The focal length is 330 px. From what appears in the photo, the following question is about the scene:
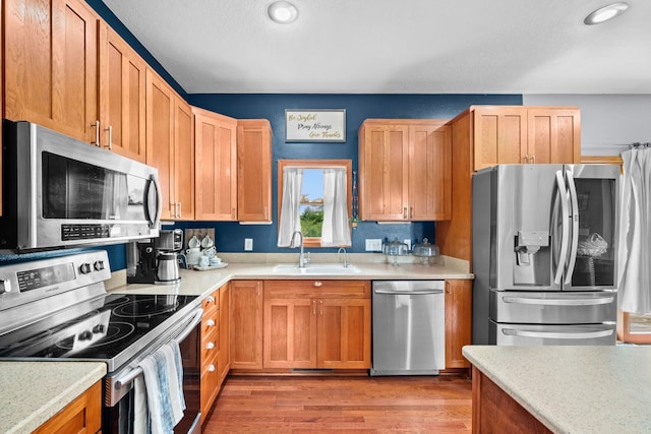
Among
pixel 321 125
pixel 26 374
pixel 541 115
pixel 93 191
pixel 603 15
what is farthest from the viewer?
pixel 321 125

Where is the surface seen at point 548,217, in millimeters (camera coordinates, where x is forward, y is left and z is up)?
(2359, -1613, 0)

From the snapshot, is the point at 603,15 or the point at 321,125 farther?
the point at 321,125

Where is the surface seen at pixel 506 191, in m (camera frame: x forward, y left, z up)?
(2.39, -1.32, 0.19)

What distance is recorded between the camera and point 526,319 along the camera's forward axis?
7.88 ft

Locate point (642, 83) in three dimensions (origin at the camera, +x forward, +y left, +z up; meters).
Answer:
(3.11, -3.02, 1.27)

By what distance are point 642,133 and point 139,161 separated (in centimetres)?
454

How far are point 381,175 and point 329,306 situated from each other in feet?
4.24

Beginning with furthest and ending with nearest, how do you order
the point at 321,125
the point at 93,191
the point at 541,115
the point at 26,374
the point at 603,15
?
the point at 321,125 → the point at 541,115 → the point at 603,15 → the point at 93,191 → the point at 26,374

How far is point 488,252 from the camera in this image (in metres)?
2.50

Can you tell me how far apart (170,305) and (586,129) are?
13.3ft

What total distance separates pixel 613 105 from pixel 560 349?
3480 mm

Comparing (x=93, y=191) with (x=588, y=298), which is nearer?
(x=93, y=191)

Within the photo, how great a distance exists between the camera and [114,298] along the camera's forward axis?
1814 mm

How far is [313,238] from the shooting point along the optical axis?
340cm

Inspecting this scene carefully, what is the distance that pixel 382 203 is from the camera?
3080 millimetres

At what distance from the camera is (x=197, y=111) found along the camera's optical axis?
8.99 feet

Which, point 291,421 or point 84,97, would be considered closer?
point 84,97

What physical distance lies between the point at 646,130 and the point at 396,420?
3.75 metres

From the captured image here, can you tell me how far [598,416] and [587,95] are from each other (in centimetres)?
378

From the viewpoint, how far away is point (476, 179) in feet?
8.78

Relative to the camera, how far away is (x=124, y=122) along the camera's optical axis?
171cm

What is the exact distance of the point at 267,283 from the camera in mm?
2707
